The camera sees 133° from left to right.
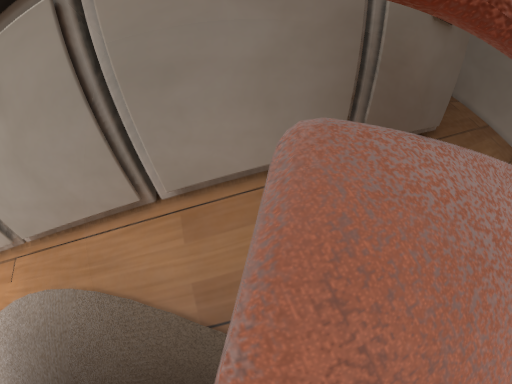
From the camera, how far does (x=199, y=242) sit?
676 millimetres

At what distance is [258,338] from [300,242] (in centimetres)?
4.8

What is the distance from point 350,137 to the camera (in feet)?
0.479

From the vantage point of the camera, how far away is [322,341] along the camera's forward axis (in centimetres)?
6.7

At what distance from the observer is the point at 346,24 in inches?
18.50

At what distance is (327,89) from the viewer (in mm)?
630

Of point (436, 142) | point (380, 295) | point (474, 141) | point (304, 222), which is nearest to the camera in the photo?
point (380, 295)

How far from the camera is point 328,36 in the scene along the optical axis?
1.615 feet

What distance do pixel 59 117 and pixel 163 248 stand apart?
20.42 inches

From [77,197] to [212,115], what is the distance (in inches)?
22.06

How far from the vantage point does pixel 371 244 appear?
0.092 meters

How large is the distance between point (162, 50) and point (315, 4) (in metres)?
0.405

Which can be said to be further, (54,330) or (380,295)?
(54,330)

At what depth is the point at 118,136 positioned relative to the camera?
0.549m

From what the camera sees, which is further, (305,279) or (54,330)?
(54,330)

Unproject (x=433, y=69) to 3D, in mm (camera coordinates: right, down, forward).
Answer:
(805, -555, 657)

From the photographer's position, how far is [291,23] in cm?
44.5

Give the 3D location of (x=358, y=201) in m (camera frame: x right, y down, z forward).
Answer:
(0.055, 0.005, 0.109)

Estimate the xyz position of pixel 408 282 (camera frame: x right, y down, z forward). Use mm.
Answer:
(69, 41, 77)

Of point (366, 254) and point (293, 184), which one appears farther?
point (293, 184)

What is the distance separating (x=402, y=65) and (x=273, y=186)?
87.3 centimetres

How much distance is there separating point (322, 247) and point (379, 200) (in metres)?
0.045

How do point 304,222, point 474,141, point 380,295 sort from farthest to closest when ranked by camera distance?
point 474,141
point 304,222
point 380,295
